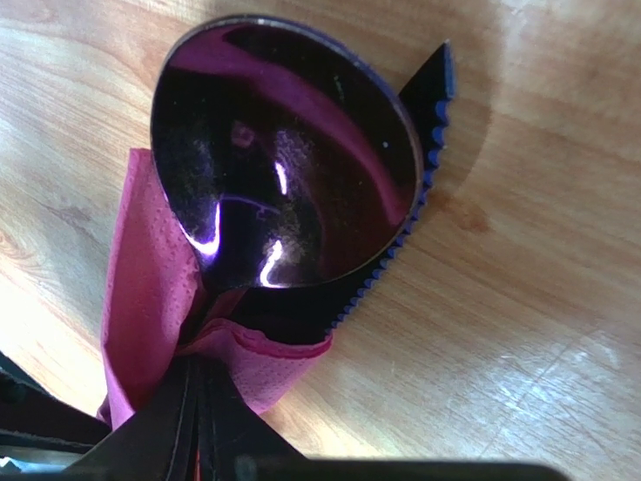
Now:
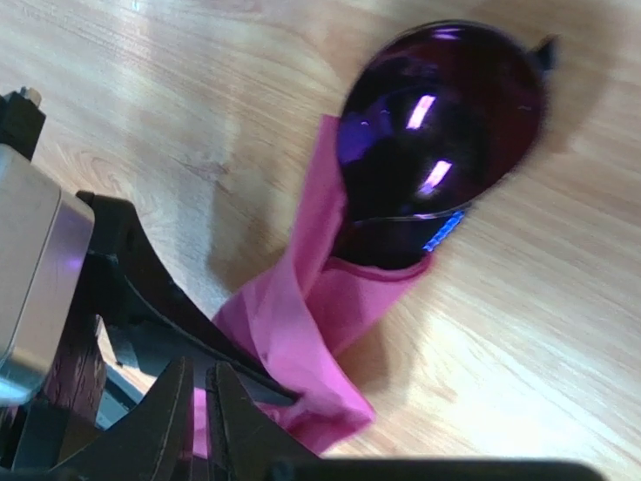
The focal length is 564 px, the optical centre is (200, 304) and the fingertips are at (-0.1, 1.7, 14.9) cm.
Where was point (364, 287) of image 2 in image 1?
[257, 360]
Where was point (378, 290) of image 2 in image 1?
[275, 365]
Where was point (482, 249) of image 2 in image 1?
[390, 340]
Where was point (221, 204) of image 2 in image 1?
[94, 253]
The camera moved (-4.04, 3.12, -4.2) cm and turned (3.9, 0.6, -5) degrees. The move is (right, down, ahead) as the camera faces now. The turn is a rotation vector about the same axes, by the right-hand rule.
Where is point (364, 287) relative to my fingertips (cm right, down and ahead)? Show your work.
Same point in image 1: (257, 360)
Lens distortion: small
With the camera's turn undone = (257, 360) rotated by (-3.9, -0.6, 5) degrees = (245, 404)
Shift in x = 245 − 364 = -119 px
Pixels from centre = 245 − 200 = 45 px
Depth = (focal length × move right − pixels from centre × move ahead) / shift = (564 × (-4.04) − 45 × (-4.2)) / (-119) = (-2278.56 − (-189)) / (-119) = -2089.56 / (-119) = 17.6 cm
Right of the camera = (x − centre x) × depth / focal length = (364 − 200) × 17.6 / 564 = 5.1 cm
Down from the camera = (y − centre y) × depth / focal length = (287 − 304) × 17.6 / 564 = -0.5 cm
From the fingertips = (right, down, depth) − fingertips = (5.1, -0.5, 17.6) − (-0.1, 1.7, 14.9) = (5.2, -2.2, 2.7) cm
Between the fingers? no
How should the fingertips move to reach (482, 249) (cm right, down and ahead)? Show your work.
Same point in image 1: (390, 340)
Lens distortion: small
With the camera's turn undone = (390, 340) rotated by (-3.9, -0.6, 5) degrees = (379, 395)
Shift in y = 395 − 249 = 146 px
Pixels from centre = 395 − 304 = 91 px
Depth = (focal length × move down − pixels from centre × move ahead) / shift = (564 × 3.12 − 91 × (-4.2)) / 146 = (1759.68 − (-382.2)) / 146 = 2141.88 / 146 = 14.7 cm
Right of the camera = (x − centre x) × depth / focal length = (482 − 200) × 14.7 / 564 = 7.3 cm
Down from the camera = (y − centre y) × depth / focal length = (249 − 304) × 14.7 / 564 = -1.4 cm
From the fingertips = (right, down, depth) − fingertips = (7.3, -1.4, 14.7) − (-0.1, 1.7, 14.9) = (7.4, -3.1, -0.2) cm
Between the fingers? no
